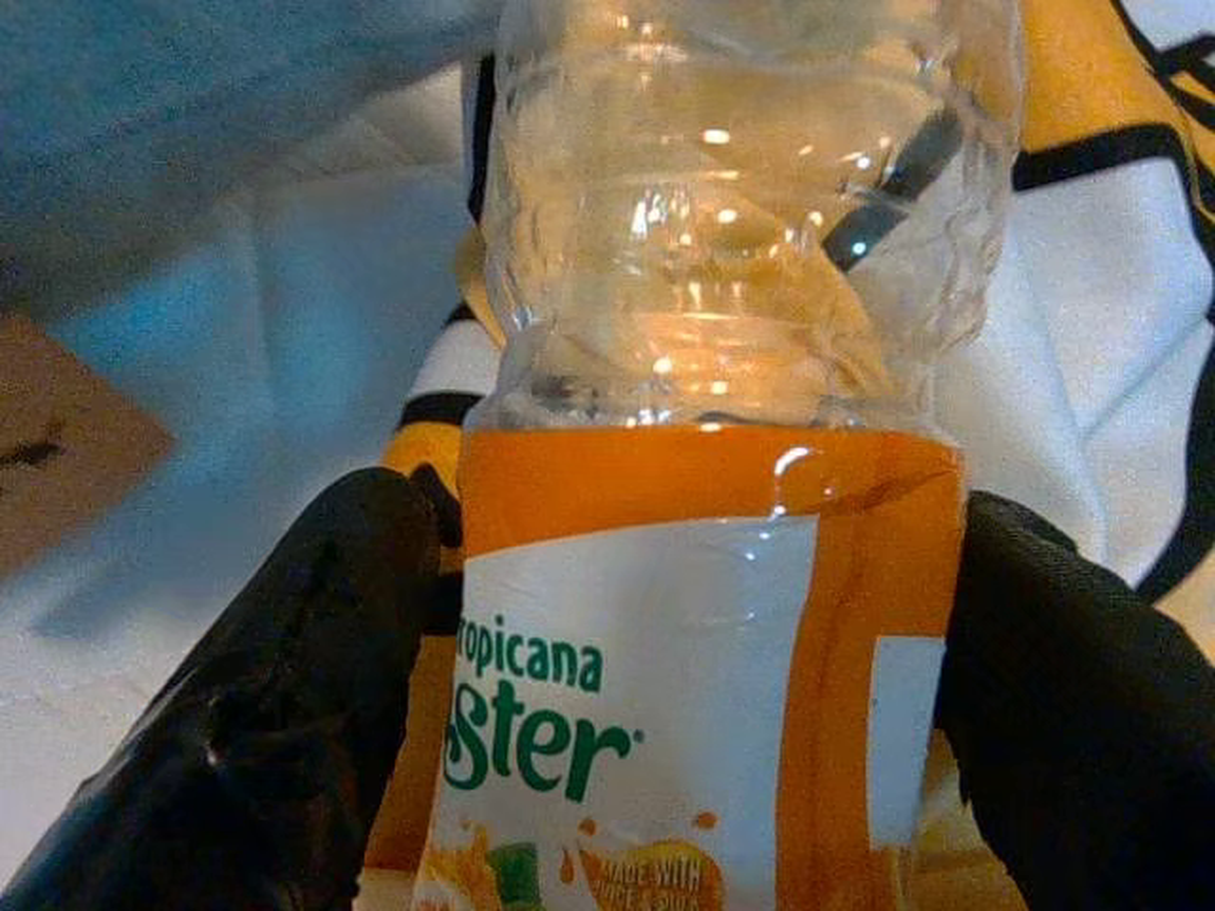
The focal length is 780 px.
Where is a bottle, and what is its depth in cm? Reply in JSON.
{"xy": [745, 200], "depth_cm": 8.1}
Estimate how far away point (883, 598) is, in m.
0.071
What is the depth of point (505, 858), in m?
0.070
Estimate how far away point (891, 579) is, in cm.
7.1
